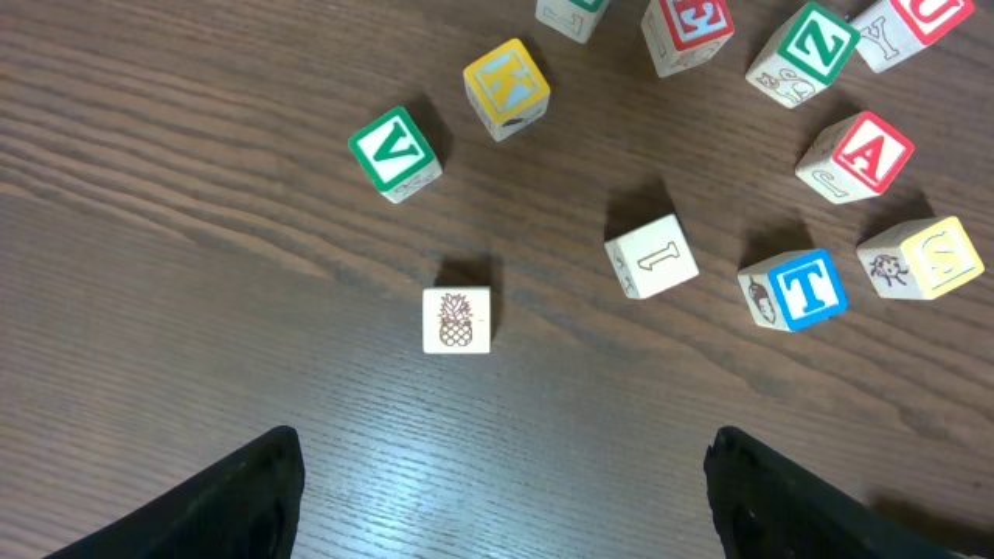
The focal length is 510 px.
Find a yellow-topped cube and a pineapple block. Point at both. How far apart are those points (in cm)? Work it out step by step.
Yellow-topped cube: at (920, 258), depth ≈ 22.9 cm
Pineapple block: at (454, 305), depth ≈ 22.8 cm
Offset across the image ≈ 21.4 cm
Depth offset = 22.9 − 22.8 = 0.1 cm
Straight-line distance = √(offset across the image² + depth offset²) = √(21.4² + 0.1²) = 21.4 cm
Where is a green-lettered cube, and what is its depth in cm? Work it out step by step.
Pixel: (392, 148)
Edge pixels: (369, 173), (423, 137)
Size in pixels = √((423 − 369)² + (173 − 137)²) = 65 px
Actual size ≈ 2.9 cm
Distance = focal length × actual size ÷ size in pixels = 510 × 2.9 ÷ 65 = 22.8 cm
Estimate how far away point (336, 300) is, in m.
0.259
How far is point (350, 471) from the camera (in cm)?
25.9
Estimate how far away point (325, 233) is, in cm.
25.9
